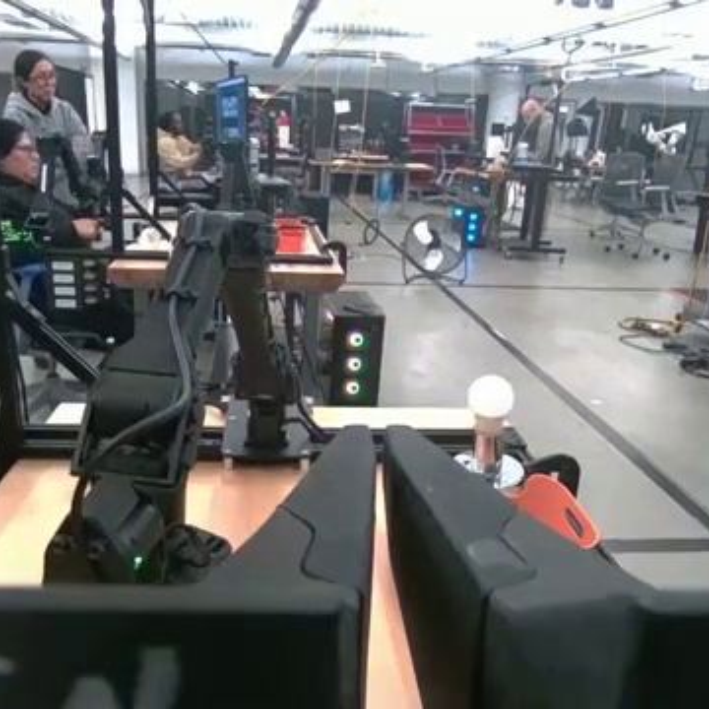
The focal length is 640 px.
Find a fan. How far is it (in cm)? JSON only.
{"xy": [432, 239], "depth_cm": 548.8}
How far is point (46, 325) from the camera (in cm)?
83.9
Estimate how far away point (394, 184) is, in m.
5.363
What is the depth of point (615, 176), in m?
5.326
